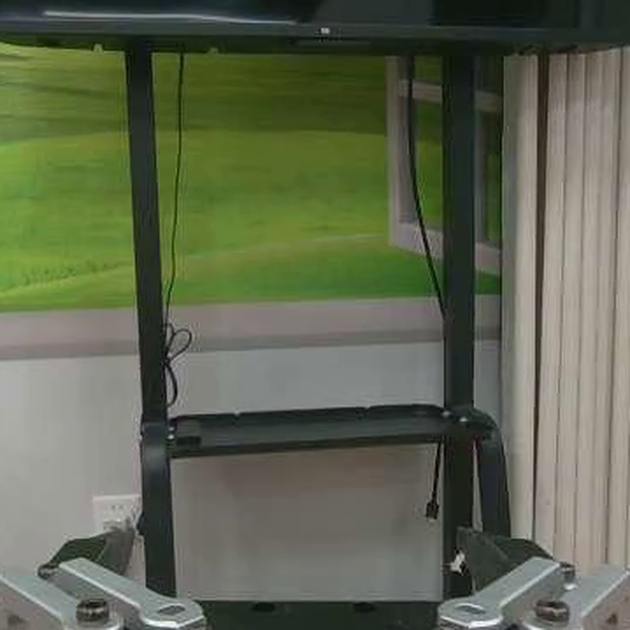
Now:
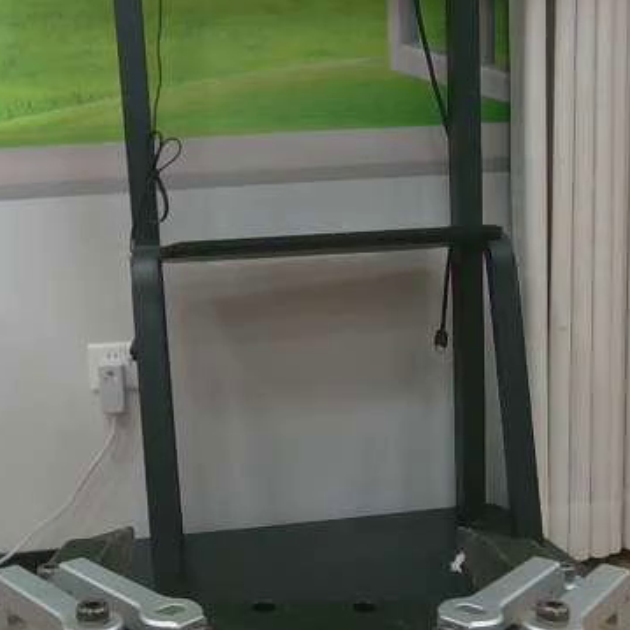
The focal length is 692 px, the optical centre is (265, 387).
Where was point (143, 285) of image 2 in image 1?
[151, 477]
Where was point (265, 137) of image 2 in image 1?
[270, 306]
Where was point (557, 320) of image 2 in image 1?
[542, 493]
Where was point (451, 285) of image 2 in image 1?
[443, 454]
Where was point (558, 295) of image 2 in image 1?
[544, 471]
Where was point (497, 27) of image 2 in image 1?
[491, 209]
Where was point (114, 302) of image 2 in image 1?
[121, 457]
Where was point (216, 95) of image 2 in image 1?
[224, 266]
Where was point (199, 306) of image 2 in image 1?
[201, 461]
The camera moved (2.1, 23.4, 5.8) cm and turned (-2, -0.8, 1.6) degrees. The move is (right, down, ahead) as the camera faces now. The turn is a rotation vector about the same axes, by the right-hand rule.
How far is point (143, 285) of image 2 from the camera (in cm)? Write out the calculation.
In image 1: (151, 477)
Lens distortion: small
Without the rotation = (151, 477) rotated by (2, 0.8, -1.6) degrees = (164, 455)
Shift in y = 455 - 285 = 170 px
Pixels from centre = 455 - 387 = 68 px
Depth = (focal length × move down - pixels from centre × move ahead) / shift = (692 × 23.4 - 68 × 5.8) / 170 = (16192.8 - 394.4) / 170 = 15798.4 / 170 = 92.9 cm
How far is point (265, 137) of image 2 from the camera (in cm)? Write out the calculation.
In image 1: (270, 306)
Lens distortion: small
Without the rotation = (270, 306) rotated by (2, 0.8, -1.6) degrees = (277, 281)
Shift in y = 281 - 137 = 144 px
Pixels from centre = 281 - 387 = -106 px
Depth = (focal length × move down - pixels from centre × move ahead) / shift = (692 × 23.4 - (-106) × 5.8) / 144 = (16192.8 - (-614.8)) / 144 = 16807.6 / 144 = 116.7 cm
